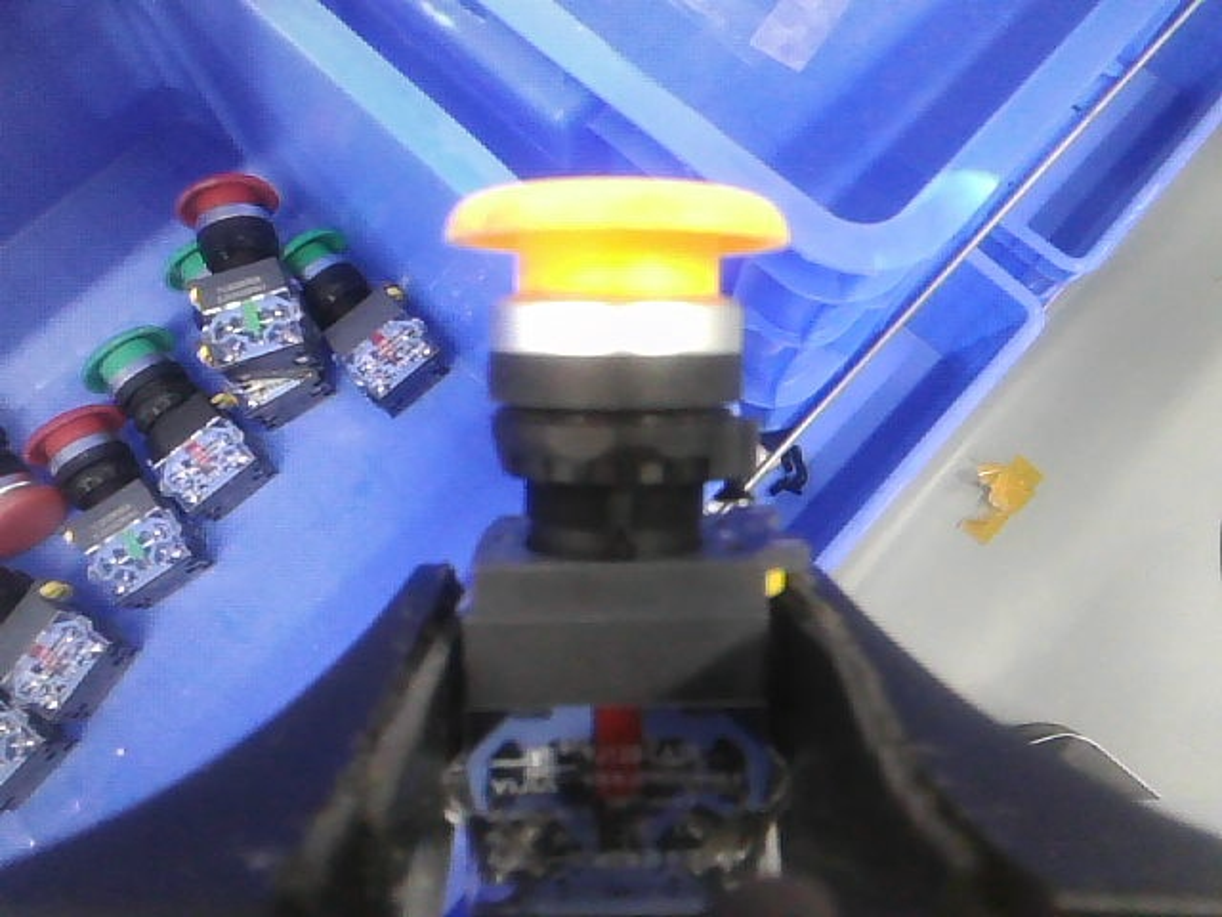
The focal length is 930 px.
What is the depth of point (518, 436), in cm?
10.2
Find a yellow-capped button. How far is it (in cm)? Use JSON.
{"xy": [587, 237], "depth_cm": 9.5}
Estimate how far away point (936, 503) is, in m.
1.225
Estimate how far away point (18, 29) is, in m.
0.353
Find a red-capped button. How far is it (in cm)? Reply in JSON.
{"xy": [222, 190], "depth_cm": 36.4}
